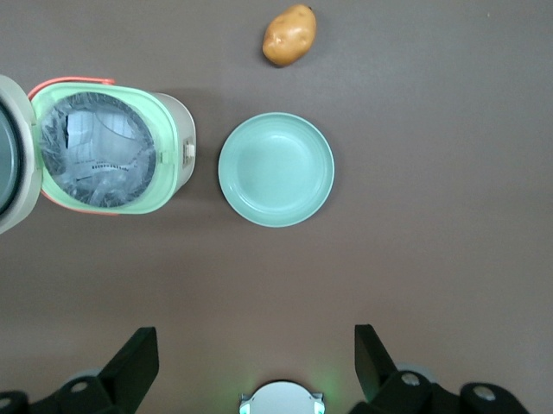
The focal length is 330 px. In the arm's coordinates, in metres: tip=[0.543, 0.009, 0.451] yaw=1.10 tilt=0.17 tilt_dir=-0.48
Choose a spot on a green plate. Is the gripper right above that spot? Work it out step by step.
Green plate: at (275, 161)
Where the gripper would land: (275, 163)
Offset right in the picture ≈ -0.001 m
Offset up in the picture ≈ 0.004 m
Picture right, in the arm's axes = (cos(yaw), sin(yaw)) = (cos(1.10), sin(1.10)) = (0.454, 0.891)
Picture up, in the arm's axes = (-sin(yaw), cos(yaw)) = (-0.891, 0.454)
Move = offset right · picture right + offset up · picture up = -0.001 · (0.454, 0.891) + 0.004 · (-0.891, 0.454) = (-0.004, 0.001) m
New position = tip + move = (0.543, 0.009) + (-0.004, 0.001) = (0.539, 0.010) m
Distance to move = √((-0.004)² + 0.001²) = 0.004 m
Lined up (within 0.02 m)? 0.004 < 0.02, so yes
